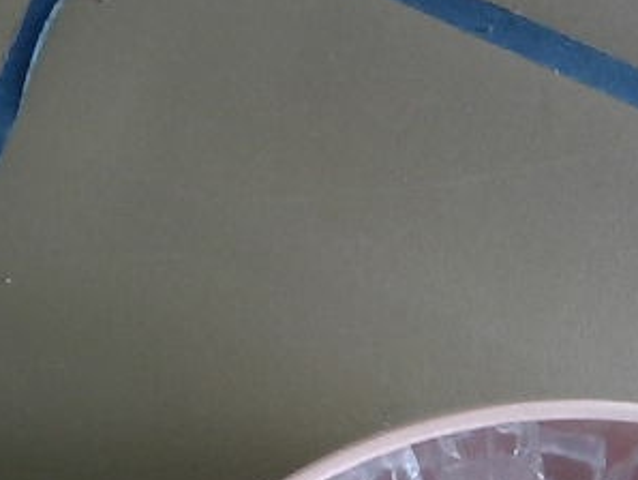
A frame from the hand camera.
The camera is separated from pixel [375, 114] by 28 cm.
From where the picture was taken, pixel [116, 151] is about 28 cm away.
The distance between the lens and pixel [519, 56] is 28 cm.
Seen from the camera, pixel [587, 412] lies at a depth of 18 cm.
